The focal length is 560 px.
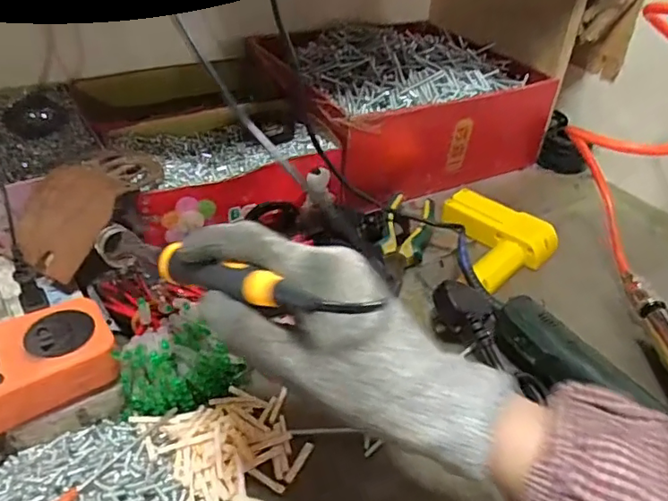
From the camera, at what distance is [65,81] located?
63.1 centimetres

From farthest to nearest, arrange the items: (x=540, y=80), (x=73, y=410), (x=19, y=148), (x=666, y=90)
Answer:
(x=540, y=80) > (x=666, y=90) > (x=19, y=148) > (x=73, y=410)

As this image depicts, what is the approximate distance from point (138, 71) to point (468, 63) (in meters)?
0.40

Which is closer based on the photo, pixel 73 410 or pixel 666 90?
pixel 73 410

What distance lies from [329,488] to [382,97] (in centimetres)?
41.9

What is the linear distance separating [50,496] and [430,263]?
365 millimetres

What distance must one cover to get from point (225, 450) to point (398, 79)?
1.481 ft

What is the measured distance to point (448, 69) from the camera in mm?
658

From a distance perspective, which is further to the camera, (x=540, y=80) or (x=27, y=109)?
(x=540, y=80)

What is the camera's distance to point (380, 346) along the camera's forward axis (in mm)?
254

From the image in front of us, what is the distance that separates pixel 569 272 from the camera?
0.58 m

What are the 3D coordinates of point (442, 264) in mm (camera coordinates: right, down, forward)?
(108, 14, 552)

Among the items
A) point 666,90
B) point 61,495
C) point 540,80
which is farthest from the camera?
point 540,80

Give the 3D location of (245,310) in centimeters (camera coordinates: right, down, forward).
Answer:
(-4.1, 2.8, 26.0)

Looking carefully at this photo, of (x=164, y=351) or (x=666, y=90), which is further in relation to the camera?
(x=666, y=90)

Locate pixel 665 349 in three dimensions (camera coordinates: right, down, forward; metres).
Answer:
(0.261, 0.078, 0.439)

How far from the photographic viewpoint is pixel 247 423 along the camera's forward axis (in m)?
0.38

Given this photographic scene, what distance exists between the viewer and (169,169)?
1.723ft

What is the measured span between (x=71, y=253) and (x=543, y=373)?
375 millimetres

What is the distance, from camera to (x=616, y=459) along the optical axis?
0.22 metres

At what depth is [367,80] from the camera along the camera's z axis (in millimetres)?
636

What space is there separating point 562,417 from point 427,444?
61mm

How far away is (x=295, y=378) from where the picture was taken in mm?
254
